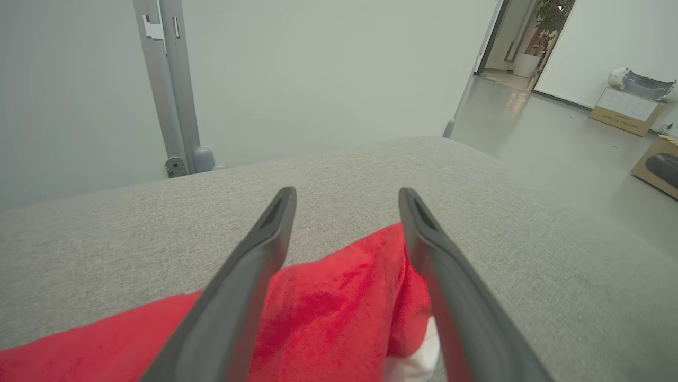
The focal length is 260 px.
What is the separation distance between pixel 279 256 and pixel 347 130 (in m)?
0.743

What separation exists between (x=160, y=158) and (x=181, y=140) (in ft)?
0.182

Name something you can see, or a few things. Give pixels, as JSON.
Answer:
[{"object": "plant", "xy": [551, 16]}]

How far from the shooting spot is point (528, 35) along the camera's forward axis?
12.427 feet

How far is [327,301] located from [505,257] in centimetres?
21.7

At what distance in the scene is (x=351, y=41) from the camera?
25.74 inches

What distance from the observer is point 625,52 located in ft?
8.831

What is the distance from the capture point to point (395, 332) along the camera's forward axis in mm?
115

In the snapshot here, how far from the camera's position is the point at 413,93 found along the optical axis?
878 mm

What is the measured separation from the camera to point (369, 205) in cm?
28.6

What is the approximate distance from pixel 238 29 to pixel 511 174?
57.2 centimetres

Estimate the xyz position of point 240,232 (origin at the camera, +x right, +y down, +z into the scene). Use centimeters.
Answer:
(-8.7, 4.3, 22.5)

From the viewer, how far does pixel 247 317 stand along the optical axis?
64mm

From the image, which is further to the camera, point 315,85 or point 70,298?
point 315,85

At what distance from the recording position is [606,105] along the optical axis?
2.898 metres

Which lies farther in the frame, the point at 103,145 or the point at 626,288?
the point at 103,145

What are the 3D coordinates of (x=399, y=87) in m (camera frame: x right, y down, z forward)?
(0.193, -0.303, 0.829)

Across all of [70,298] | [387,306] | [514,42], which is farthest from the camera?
[514,42]
